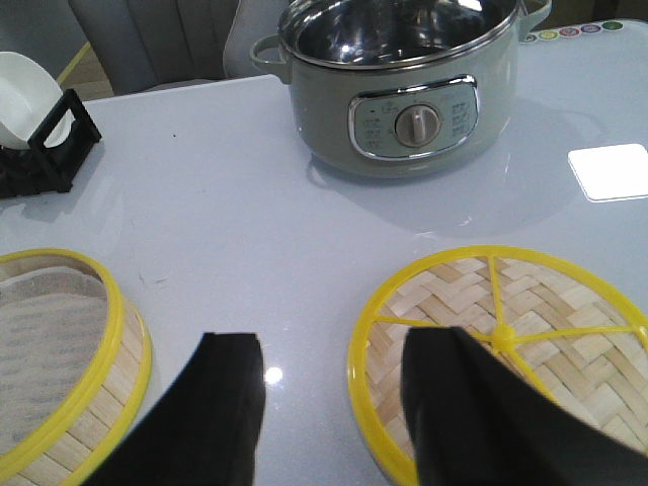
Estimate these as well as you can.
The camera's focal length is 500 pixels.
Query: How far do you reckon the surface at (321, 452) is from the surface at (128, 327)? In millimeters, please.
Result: 179 millimeters
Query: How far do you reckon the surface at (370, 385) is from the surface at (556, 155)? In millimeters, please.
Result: 335 millimeters
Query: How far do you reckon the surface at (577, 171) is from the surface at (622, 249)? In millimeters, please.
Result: 107 millimeters
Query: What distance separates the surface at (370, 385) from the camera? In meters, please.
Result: 0.358 meters
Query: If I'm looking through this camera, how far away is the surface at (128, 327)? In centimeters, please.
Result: 40.0 centimeters
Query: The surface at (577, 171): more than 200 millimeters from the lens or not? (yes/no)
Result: yes
